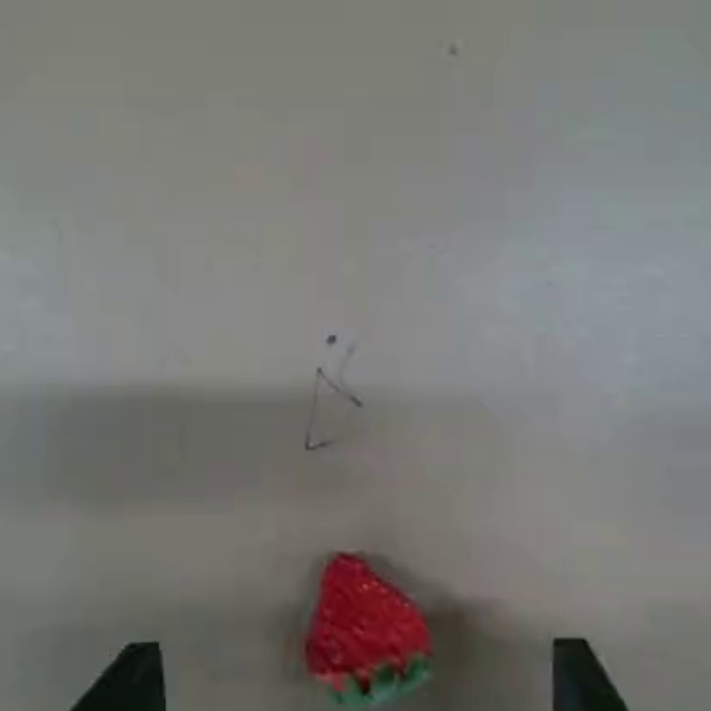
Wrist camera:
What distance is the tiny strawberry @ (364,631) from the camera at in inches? roughly 6.4 inches
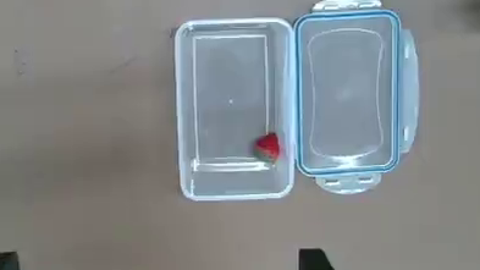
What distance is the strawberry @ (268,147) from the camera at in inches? roughly 23.0 inches
